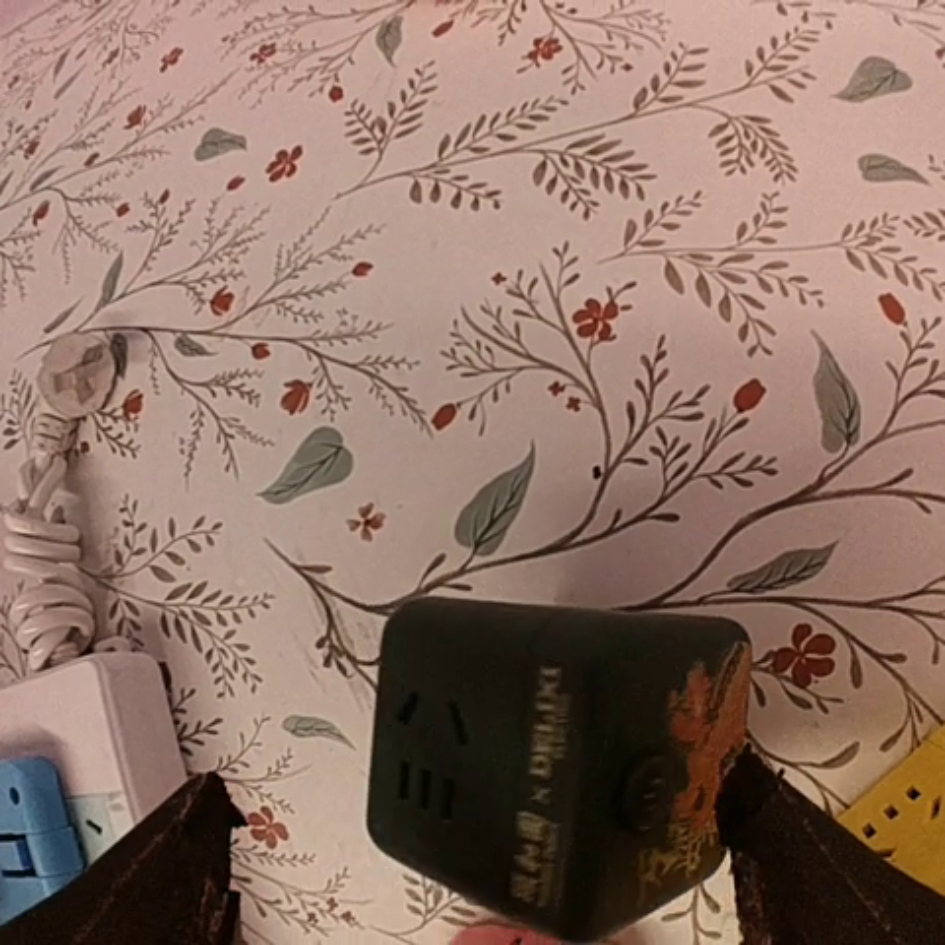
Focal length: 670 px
Loading items starting from the right side of the image, is the blue plug at pixel (22, 847) loaded before or after the black cube adapter at pixel (605, 756)?
After
As the camera sees it, on which side, left or right, is the blue plug at pixel (22, 847) free to be touched without a sideways swipe also catching the black cube adapter at pixel (605, 756)?
Left
After exchanging the positions of the black cube adapter at pixel (605, 756) and the blue plug at pixel (22, 847), would the camera see the blue plug at pixel (22, 847) as the nearer of the two?
Yes
Is it correct to say that the blue plug at pixel (22, 847) sits nearer to the camera than the black cube adapter at pixel (605, 756)?
No
